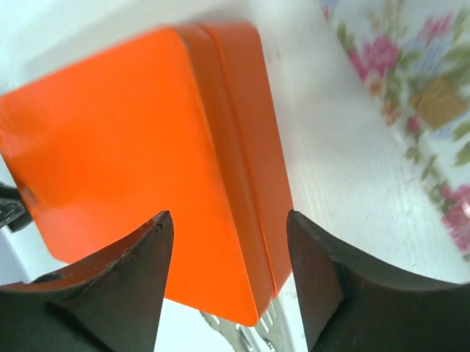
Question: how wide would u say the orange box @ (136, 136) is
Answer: 19.6 cm

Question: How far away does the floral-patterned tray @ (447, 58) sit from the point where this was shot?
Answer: 16.3 cm

